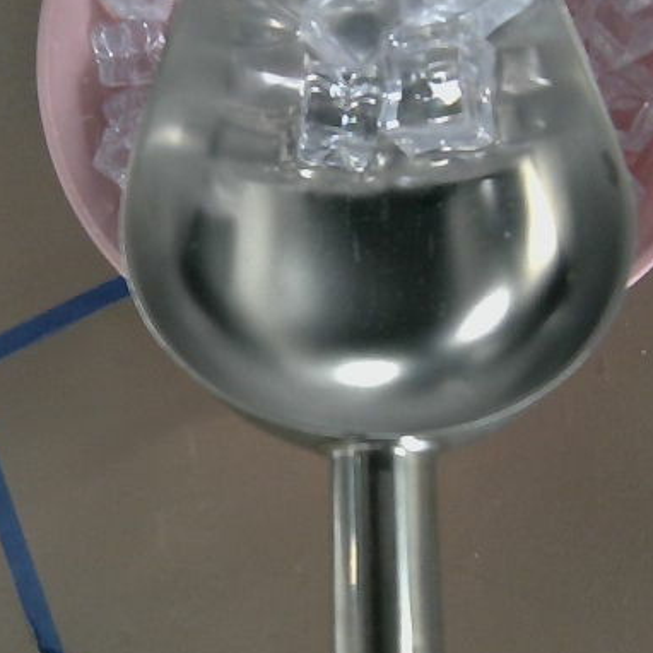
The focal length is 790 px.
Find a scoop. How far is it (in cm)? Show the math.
Pixel: (385, 313)
Edge pixels: (138, 304), (584, 357)
Apparent size = sqrt((584 - 138)^2 + (357 - 304)^2) = 449 px
Actual size: about 8.2 cm
Distance = focal length * actual size / apparent size = 790 * 8.2 / 449 = 14.4 cm
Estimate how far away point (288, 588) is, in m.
0.293
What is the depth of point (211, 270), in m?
0.142
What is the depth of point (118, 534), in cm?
30.7
